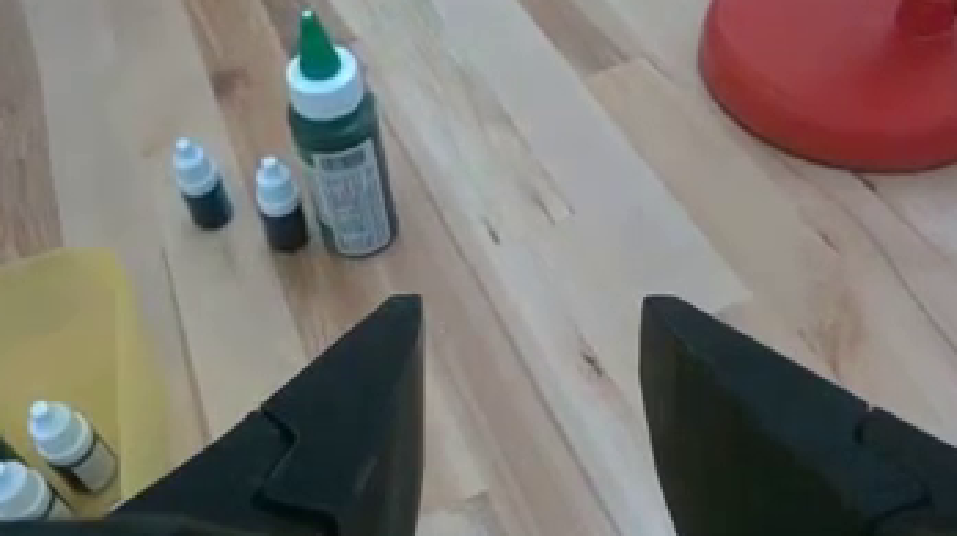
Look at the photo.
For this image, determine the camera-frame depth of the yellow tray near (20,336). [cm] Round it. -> It's 33 cm away.
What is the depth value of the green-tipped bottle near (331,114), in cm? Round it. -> It's 33 cm away.
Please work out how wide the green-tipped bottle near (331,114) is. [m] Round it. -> Roughly 0.03 m.
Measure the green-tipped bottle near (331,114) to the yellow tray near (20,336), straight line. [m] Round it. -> Roughly 0.14 m in a straight line.
